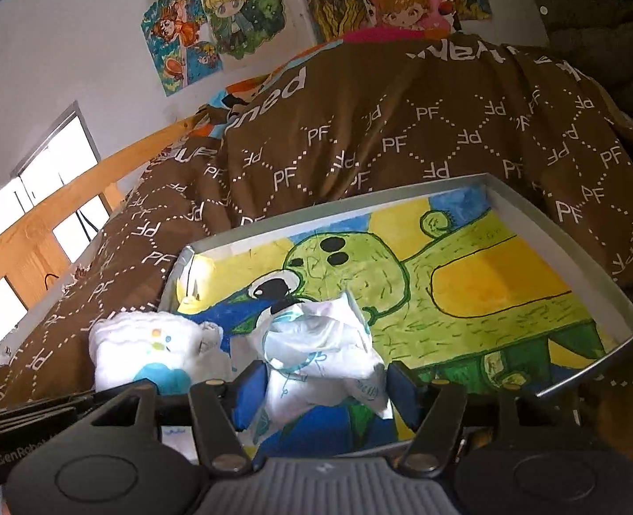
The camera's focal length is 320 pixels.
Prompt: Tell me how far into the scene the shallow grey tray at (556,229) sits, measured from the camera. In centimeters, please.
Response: Around 22.6 cm.

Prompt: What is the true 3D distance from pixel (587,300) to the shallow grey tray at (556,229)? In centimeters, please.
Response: Around 6.9 cm.

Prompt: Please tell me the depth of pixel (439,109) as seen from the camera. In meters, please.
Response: Around 0.397 m.

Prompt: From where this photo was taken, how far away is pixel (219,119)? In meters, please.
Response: Around 0.757 m.

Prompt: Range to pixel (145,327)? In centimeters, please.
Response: Around 21.2 cm.

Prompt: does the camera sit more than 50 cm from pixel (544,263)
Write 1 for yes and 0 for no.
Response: 0

